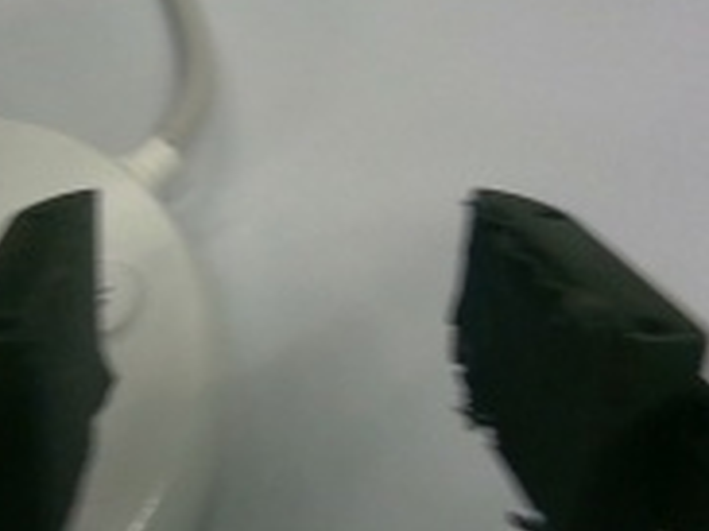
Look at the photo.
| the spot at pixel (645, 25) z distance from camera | 22.5 cm. |
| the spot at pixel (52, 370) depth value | 7.5 cm. |
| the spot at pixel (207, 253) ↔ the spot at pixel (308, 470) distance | 5.3 cm. |
